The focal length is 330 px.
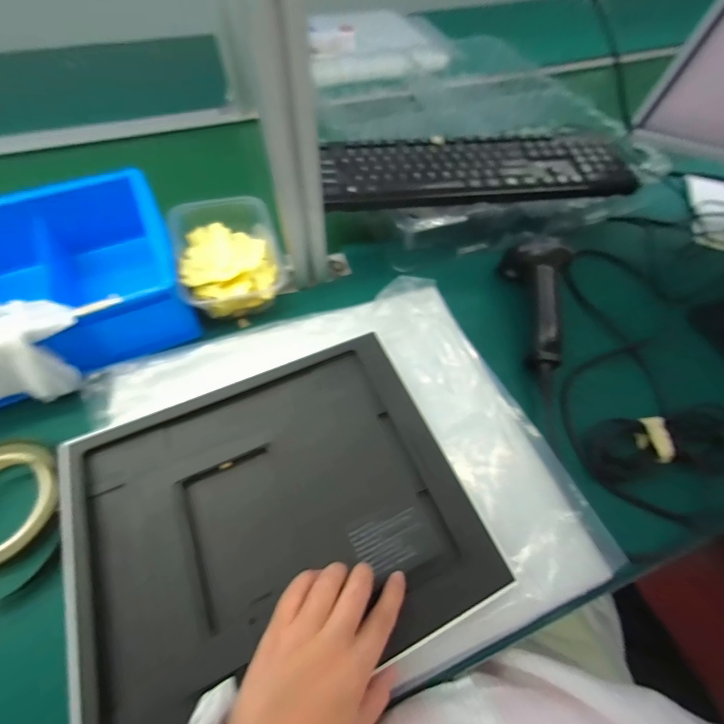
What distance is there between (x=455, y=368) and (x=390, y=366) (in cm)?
7.0

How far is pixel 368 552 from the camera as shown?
0.840ft

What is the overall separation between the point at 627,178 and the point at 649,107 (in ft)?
0.274

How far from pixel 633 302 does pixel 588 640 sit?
0.409m

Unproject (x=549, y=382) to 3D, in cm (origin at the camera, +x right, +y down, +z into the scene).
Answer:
(19.6, 2.1, 34.9)

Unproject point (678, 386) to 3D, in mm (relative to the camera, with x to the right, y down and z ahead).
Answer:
(332, 26, 351)

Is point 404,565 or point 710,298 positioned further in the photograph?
point 710,298

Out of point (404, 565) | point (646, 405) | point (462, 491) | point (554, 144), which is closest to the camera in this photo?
point (404, 565)

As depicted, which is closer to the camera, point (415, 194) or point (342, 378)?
point (342, 378)

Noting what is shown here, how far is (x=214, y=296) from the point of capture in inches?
14.22

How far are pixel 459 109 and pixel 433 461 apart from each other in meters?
0.608

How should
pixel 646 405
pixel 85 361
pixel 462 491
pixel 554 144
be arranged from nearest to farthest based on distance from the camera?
1. pixel 462 491
2. pixel 85 361
3. pixel 646 405
4. pixel 554 144

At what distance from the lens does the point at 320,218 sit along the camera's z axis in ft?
1.111

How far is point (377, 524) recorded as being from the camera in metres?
0.268

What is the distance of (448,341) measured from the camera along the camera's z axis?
365mm

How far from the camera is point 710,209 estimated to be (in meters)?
0.457

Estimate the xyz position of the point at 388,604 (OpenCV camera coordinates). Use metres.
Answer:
(0.019, 0.168, 0.231)

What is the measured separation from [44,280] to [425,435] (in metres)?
0.454

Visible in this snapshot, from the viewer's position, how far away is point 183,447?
29.6 cm

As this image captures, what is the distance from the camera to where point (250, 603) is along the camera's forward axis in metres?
0.246

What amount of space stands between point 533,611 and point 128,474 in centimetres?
34.0

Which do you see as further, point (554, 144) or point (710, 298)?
point (554, 144)

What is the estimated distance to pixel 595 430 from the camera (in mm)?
328
